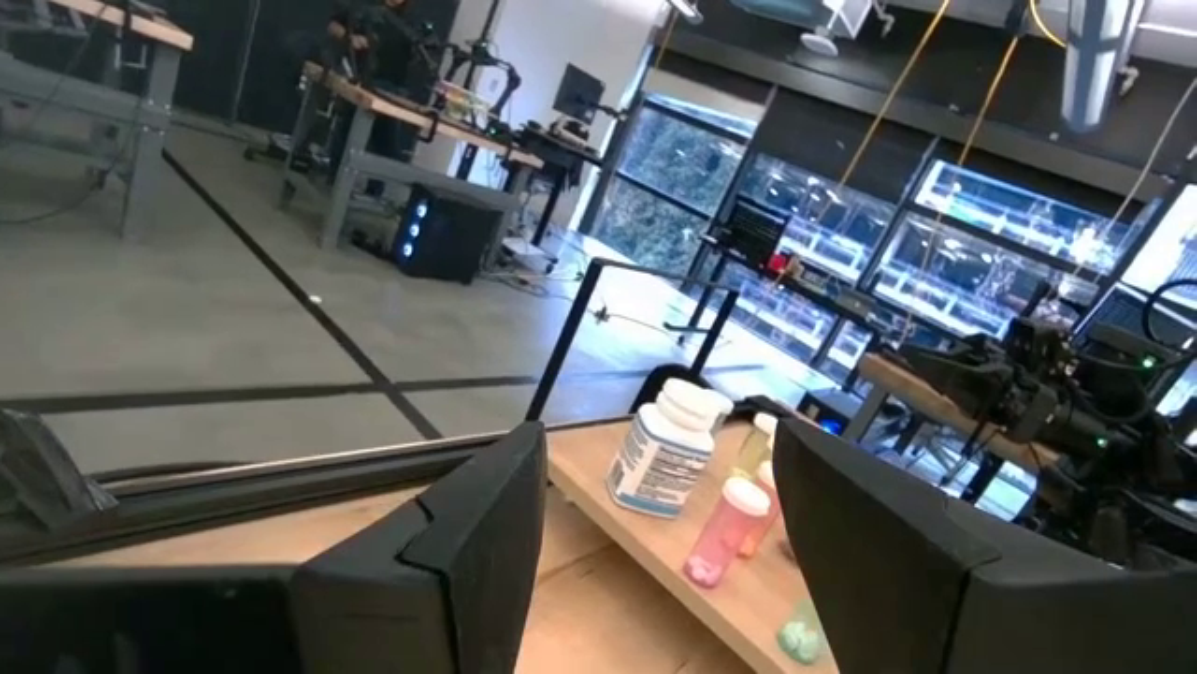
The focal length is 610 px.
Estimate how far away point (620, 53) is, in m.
4.648
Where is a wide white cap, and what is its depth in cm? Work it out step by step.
Location: (745, 495)
Edge pixels: (723, 485), (769, 508)
Apparent size = sqrt((769 - 723)**2 + (508 - 485)**2) = 51 px
True size ~ 2.8 cm
Depth = focal length * true size / apparent size = 610 * 2.8 / 51 = 33.5 cm
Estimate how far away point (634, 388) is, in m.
3.274
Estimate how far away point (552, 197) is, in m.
4.599
